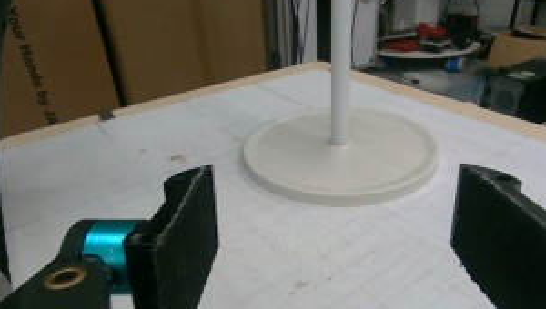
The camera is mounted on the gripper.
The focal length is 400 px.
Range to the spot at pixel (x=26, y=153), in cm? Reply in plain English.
Measured from the camera, the spot at pixel (x=26, y=153) is 49.0 centimetres away.
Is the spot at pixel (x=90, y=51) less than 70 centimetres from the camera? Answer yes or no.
no
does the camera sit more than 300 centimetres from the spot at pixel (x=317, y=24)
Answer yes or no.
no
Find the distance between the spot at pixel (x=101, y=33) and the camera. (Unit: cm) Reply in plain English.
Along the camera's viewing axis, the spot at pixel (x=101, y=33) is 171.0 centimetres out.
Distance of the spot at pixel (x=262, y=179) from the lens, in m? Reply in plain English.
The depth of the spot at pixel (x=262, y=179) is 0.379 metres.
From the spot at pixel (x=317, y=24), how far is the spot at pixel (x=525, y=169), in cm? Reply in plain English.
The 3D distance between the spot at pixel (x=317, y=24) and the spot at pixel (x=525, y=169) comes to 125.8 centimetres.
